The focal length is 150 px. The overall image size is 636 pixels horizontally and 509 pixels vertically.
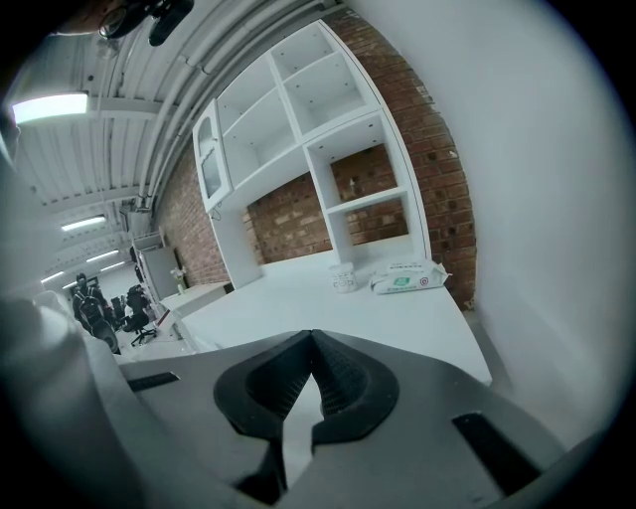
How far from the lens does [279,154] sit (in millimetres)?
486

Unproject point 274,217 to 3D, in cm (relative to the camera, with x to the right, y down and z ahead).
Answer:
(-27.1, -24.9, 93.7)

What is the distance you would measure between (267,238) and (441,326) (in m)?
1.009

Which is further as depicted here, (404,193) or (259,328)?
(404,193)

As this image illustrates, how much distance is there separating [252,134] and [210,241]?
3.745 ft

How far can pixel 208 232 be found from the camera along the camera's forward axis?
4.344 feet

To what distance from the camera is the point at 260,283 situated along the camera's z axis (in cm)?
82.4

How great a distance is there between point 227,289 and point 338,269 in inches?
51.22

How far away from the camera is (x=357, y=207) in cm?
52.4

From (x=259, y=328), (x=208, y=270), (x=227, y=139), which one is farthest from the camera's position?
(x=208, y=270)

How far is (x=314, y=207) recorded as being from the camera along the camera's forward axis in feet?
2.652

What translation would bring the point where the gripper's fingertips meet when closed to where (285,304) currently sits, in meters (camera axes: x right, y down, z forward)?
(-0.093, 0.106, 0.361)

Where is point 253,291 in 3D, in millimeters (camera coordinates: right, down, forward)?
(-312, 180, 705)

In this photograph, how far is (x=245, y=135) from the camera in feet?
2.085

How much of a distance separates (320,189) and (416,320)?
1.474 feet

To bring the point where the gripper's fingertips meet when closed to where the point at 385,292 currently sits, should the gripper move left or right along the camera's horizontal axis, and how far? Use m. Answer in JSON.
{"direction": "right", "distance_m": 0.175}

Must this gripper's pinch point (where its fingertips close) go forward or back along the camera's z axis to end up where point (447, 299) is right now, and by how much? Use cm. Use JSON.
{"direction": "forward", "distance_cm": 13.3}

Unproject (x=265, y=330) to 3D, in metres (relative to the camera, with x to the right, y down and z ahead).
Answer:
(-0.129, 0.190, 0.347)

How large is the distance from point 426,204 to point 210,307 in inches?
44.94

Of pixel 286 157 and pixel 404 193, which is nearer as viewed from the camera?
pixel 404 193

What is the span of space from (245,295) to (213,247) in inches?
39.94

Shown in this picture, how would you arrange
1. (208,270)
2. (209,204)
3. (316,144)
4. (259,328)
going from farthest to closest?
(208,270), (209,204), (316,144), (259,328)

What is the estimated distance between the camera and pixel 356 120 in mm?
355

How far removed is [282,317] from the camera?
393mm

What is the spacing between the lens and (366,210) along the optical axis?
0.700m

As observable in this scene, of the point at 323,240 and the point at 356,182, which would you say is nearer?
the point at 356,182

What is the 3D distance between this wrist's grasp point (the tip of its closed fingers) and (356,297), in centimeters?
30.6
